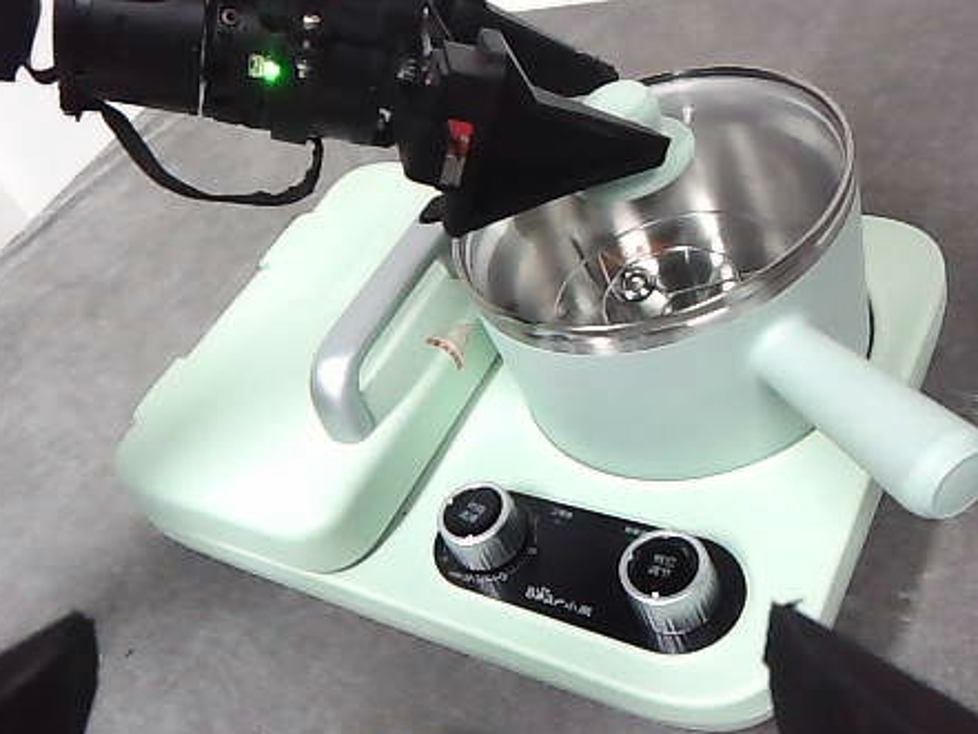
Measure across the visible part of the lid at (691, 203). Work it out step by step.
Physical span ≈ 14.7 cm
Edge pixels: (531, 340), (822, 94)
Apparent span = √((822 − 531)² + (340 − 94)²) = 381 px
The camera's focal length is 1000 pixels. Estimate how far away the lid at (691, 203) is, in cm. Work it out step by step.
Depth = focal length × physical span / apparent span = 1000 × 14.7 / 381 = 38.6 cm
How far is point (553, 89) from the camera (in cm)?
38.9
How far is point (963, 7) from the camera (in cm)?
62.5
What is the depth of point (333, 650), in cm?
49.0
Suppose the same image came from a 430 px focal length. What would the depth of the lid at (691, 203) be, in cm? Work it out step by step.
Depth = focal length × physical span / apparent span = 430 × 14.7 / 381 = 16.6 cm
